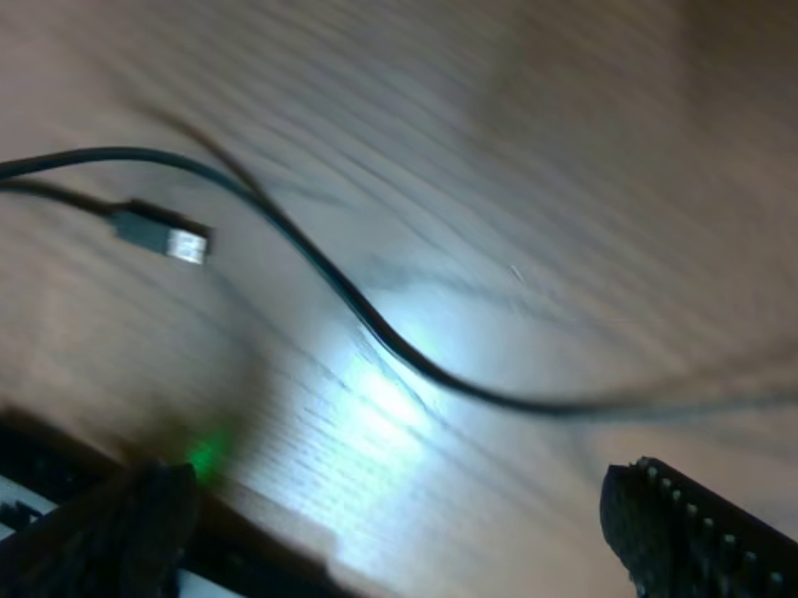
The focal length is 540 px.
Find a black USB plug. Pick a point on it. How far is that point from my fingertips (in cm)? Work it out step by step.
Where the fingertips would meet: pixel (395, 490), depth ~ 9.5 cm
Black USB plug: pixel (152, 226), depth ~ 22.1 cm
Forward = object depth - fingertip depth = 22.1 - 9.5 = 12.6 cm
Right of the fingertips ~ -10.2 cm
Down from the fingertips ~ -6.4 cm
Total distance = sqrt(forward**2 + right**2 + down**2) = sqrt(12.6**2 + (-10.2)**2 + (-6.4)**2) = 17.4 cm
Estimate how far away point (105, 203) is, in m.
0.225
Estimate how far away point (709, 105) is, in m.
0.171
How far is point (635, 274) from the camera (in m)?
0.198
